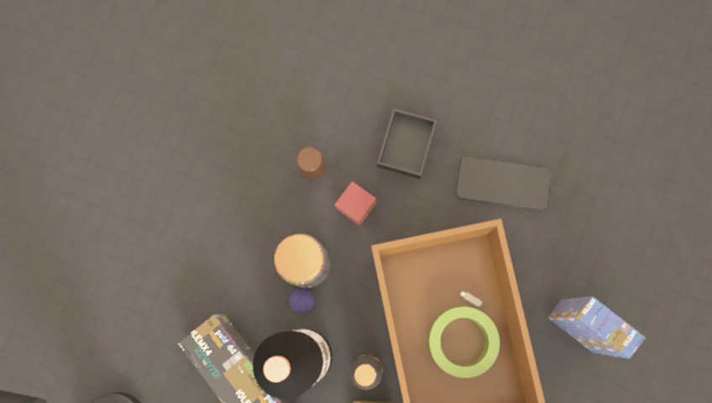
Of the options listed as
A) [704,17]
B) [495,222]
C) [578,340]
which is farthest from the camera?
[704,17]

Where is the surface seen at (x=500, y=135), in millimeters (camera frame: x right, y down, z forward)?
(247, -112, 1240)

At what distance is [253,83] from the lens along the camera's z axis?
4.188 ft

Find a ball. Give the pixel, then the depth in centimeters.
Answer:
(301, 300), 117.2 centimeters

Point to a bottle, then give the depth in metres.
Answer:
(291,363), 0.918 metres

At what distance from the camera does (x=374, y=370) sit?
3.458 feet

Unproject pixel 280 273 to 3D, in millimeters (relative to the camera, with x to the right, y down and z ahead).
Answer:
(-115, 109, 1102)

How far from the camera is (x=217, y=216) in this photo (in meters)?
1.242

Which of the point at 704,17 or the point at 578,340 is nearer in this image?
the point at 578,340

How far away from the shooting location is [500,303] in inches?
46.96

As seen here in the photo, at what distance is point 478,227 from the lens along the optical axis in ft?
3.600

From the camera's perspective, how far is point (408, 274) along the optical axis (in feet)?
3.962

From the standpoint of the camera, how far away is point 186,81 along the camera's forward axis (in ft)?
4.208

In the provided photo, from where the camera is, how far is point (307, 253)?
1103mm

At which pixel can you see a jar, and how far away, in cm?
(302, 260), 110.2 cm

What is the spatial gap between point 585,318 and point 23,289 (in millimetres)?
914

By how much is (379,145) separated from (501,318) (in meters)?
0.354

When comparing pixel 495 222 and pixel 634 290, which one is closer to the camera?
pixel 495 222

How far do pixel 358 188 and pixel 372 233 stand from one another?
0.285 feet

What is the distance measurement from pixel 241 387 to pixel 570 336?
53.3cm
